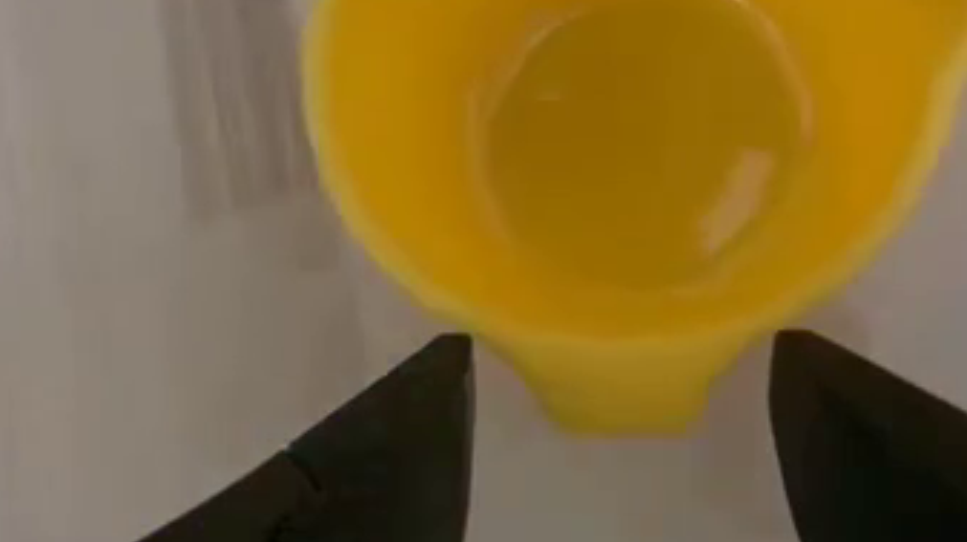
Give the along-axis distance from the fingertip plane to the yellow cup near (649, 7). 2.0 in
